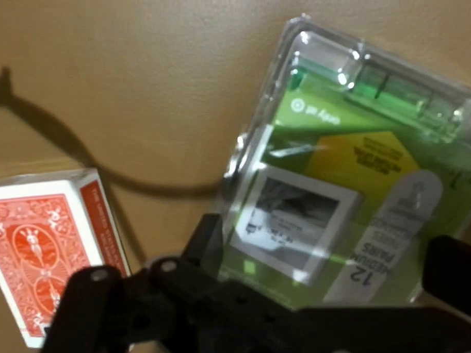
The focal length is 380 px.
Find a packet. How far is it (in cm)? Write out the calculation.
Location: (358, 175)
Edges: (238, 138), (461, 232)
Size in pixels = sqrt((461 - 238)^2 + (232 - 138)^2) = 242 px
Real size: about 9.4 cm
Depth = focal length * real size / size in pixels = 380 * 9.4 / 242 = 14.8 cm
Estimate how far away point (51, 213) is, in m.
0.171
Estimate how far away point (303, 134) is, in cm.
14.6
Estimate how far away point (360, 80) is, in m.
0.139
